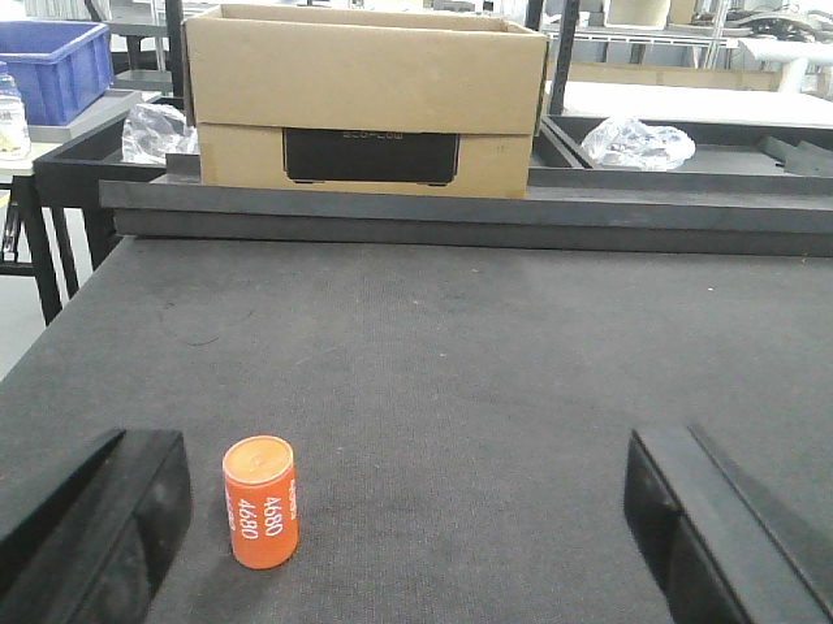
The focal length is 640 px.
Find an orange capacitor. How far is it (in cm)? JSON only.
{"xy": [258, 467], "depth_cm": 41.7}
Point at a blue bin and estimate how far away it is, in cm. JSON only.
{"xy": [59, 59], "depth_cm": 137.2}
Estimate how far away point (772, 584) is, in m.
0.073
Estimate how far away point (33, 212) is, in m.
1.256
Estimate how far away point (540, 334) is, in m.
0.730
